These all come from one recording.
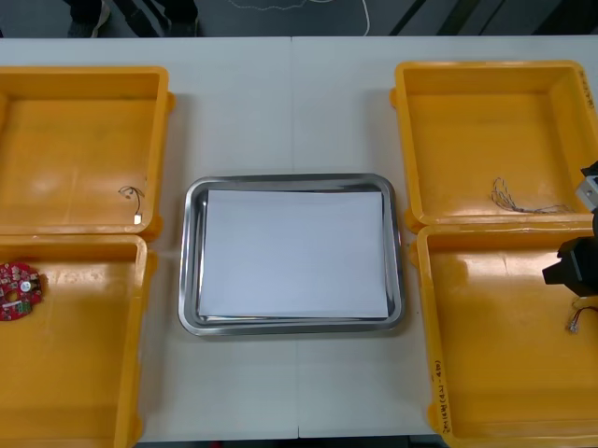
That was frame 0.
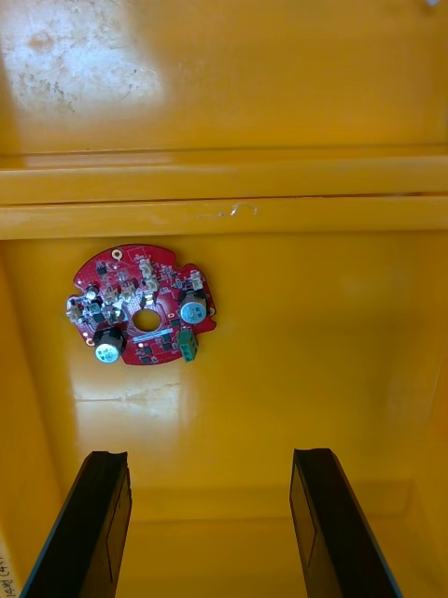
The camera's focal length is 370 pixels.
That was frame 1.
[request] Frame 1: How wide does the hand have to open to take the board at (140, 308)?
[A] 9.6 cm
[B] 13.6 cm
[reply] A
